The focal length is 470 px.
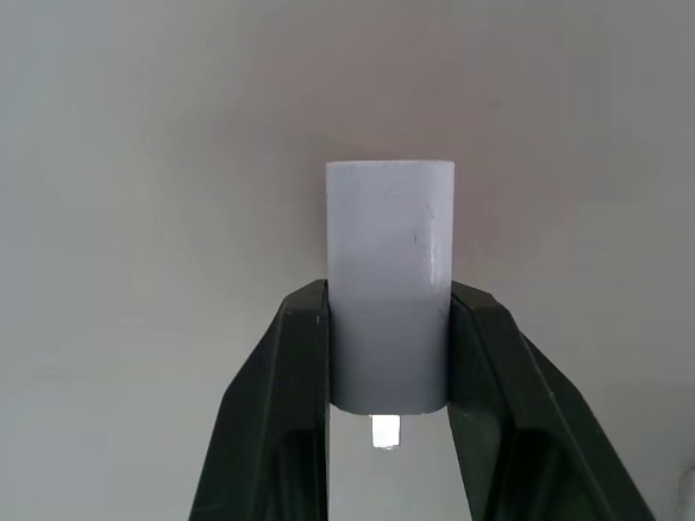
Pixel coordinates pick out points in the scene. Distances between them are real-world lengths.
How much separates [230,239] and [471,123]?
0.06 metres

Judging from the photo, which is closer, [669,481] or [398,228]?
[398,228]

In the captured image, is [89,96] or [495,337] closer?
[495,337]

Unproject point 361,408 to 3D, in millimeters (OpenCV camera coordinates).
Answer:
(2, 27, 84)

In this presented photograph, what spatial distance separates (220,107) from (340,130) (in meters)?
0.03

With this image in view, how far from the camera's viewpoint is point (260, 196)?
0.334 feet

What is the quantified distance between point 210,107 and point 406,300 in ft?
0.21

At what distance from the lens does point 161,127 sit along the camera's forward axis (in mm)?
107

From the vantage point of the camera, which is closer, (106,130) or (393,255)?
(393,255)

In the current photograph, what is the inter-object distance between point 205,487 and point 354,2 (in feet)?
0.32

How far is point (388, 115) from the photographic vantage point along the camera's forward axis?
98 millimetres

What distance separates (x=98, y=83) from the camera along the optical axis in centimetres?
10.6

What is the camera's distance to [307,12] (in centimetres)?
10.2

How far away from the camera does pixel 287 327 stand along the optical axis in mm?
75

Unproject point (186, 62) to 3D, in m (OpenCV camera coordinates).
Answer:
(-0.036, -0.045, 0.104)

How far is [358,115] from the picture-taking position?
98 millimetres

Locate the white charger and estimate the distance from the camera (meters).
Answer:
[389,283], 0.082 meters

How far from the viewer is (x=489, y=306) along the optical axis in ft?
0.26
